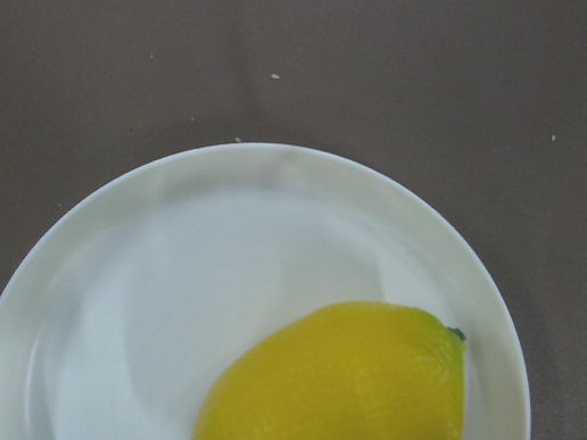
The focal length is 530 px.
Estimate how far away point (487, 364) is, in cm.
17.6
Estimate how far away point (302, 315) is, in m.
0.184
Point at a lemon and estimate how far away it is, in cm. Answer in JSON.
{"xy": [361, 372], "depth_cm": 15.1}
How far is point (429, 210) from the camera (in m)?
0.173
